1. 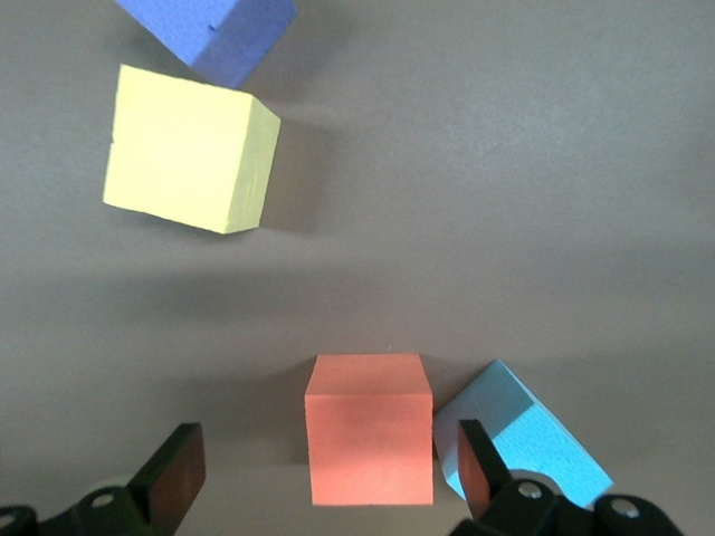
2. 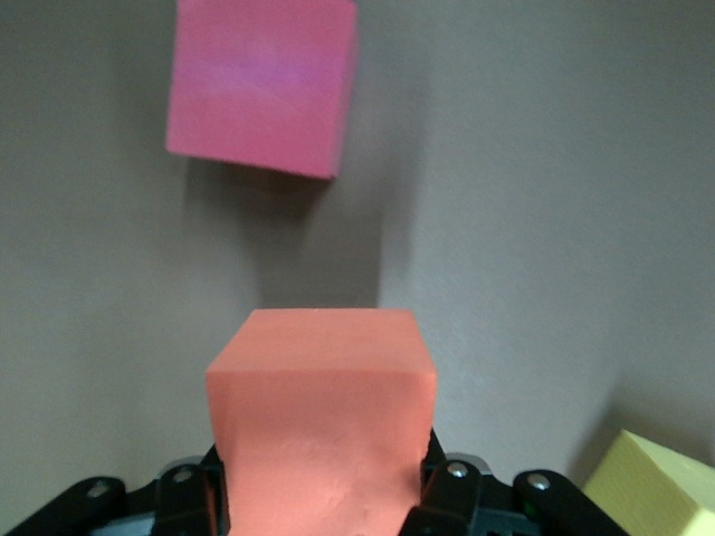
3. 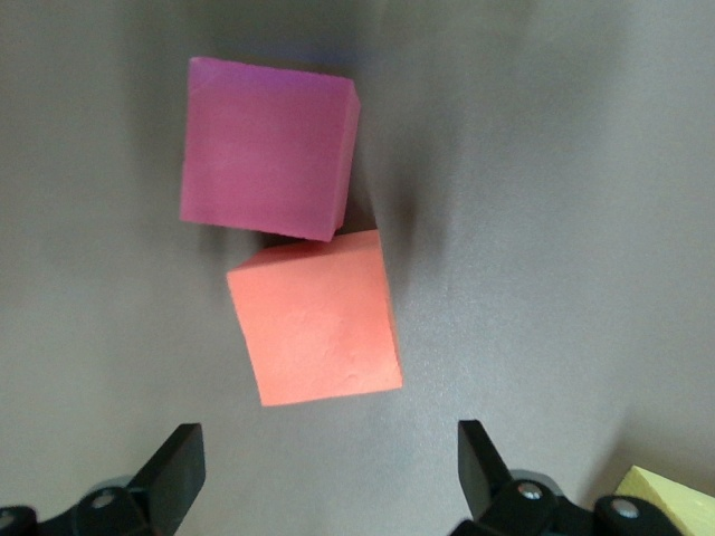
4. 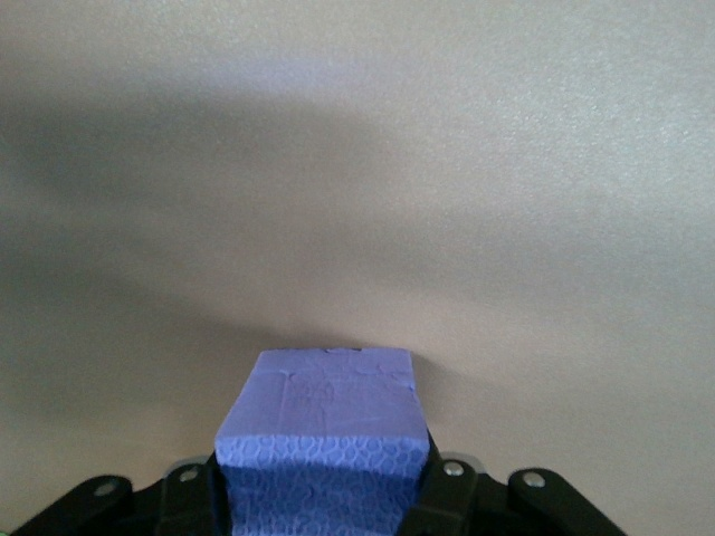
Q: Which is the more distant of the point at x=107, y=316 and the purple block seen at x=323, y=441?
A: The point at x=107, y=316, I'd say.
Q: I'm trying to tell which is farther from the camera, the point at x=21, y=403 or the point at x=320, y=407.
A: I'd go with the point at x=21, y=403.
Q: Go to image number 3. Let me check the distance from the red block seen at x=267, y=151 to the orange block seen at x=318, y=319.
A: approx 0.067 m
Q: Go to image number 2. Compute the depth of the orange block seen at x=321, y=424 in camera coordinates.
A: It's roughly 0.110 m from the lens.
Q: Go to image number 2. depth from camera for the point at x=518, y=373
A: 0.239 m.
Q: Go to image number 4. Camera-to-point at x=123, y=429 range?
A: Looks like 0.185 m.
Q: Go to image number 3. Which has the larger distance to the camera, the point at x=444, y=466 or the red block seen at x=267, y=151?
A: The point at x=444, y=466 is further away.
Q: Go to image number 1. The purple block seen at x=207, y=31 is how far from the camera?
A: Roughly 0.185 m.
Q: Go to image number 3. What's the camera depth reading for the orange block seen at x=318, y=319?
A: 0.172 m.
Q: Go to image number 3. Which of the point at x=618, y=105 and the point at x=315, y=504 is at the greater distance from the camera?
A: That would be the point at x=315, y=504.
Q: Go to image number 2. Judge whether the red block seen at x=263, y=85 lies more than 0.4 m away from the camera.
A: No
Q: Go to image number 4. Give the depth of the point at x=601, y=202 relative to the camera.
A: It's roughly 0.148 m from the lens.
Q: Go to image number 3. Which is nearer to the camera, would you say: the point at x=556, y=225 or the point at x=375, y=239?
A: The point at x=375, y=239, I think.
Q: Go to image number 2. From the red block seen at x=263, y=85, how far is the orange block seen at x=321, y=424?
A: approx 0.114 m
